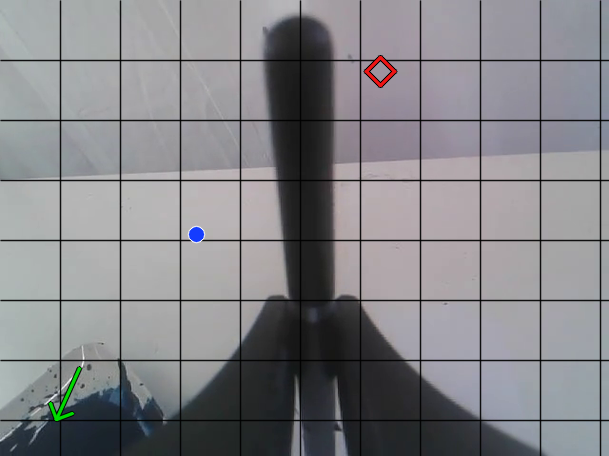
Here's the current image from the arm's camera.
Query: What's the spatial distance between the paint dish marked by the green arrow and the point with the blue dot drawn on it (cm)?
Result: 23
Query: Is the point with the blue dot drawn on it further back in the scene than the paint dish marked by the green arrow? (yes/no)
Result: yes
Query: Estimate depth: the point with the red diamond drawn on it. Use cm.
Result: 57
